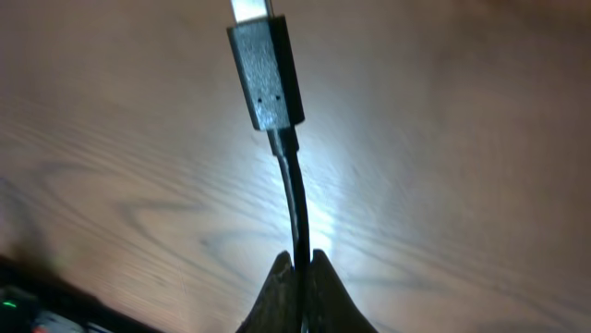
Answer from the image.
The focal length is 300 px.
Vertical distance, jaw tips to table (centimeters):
12.6
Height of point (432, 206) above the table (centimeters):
0.0
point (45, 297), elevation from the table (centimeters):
1.8
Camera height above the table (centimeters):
19.6
